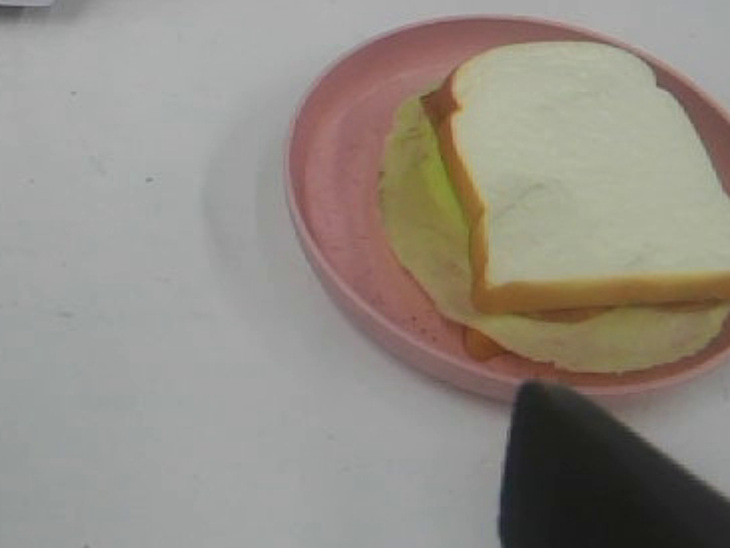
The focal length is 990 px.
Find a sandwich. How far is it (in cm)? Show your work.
Location: (559, 214)
Edge pixels: (469, 59), (646, 367)
Span in the image = √((646 − 469)² + (367 − 59)²) = 355 px
Physical span ≈ 14.9 cm
Distance from the camera = focal length × physical span ÷ span in the image = 990 × 14.9 ÷ 355 = 41.6 cm
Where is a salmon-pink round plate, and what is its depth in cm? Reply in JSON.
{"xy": [342, 120], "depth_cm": 47.2}
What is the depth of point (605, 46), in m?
0.450
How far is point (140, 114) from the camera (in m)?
0.491
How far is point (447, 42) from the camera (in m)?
0.493
